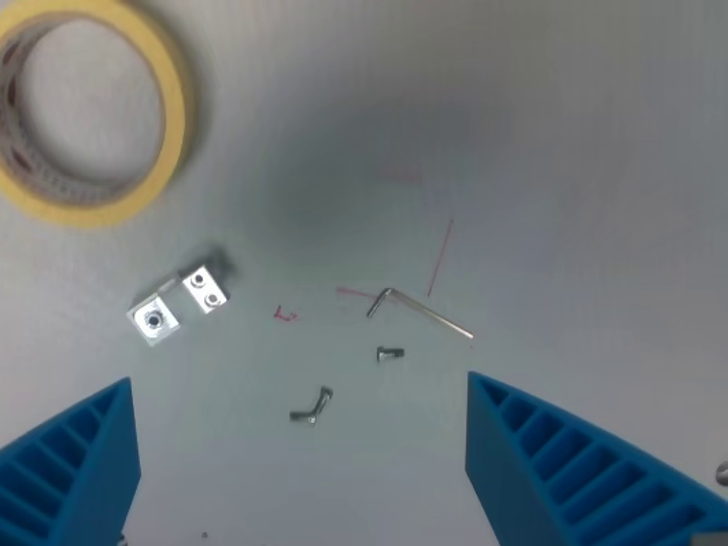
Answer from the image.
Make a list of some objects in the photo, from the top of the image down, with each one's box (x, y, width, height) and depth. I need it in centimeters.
silver metal bracket: [128, 266, 100, 80]; 42.7 cm
small metal screw: [376, 347, 28, 15]; 45.9 cm

